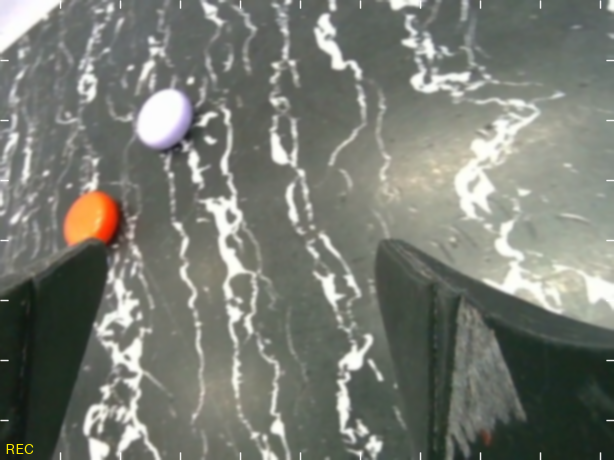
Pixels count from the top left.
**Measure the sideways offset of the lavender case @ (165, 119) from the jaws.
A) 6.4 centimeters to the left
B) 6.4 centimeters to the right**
A

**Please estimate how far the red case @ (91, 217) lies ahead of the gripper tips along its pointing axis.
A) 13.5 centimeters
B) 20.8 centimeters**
A

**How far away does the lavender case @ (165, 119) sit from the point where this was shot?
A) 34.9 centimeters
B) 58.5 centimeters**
A

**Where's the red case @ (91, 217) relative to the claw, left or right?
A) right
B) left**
B

